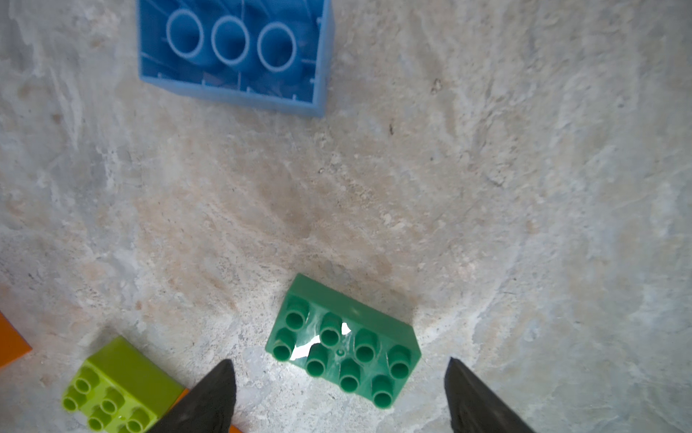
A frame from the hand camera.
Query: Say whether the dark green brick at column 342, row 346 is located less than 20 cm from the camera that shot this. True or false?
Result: true
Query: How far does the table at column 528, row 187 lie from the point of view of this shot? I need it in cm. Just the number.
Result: 10.9
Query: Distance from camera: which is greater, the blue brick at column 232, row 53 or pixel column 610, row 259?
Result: pixel column 610, row 259
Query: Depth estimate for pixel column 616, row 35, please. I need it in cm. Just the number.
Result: 9.8
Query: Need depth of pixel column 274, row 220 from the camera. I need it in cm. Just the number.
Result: 11.8
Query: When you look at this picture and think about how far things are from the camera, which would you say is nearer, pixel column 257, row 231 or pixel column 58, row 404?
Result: pixel column 257, row 231
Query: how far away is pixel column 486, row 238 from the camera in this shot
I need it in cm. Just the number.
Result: 11.4
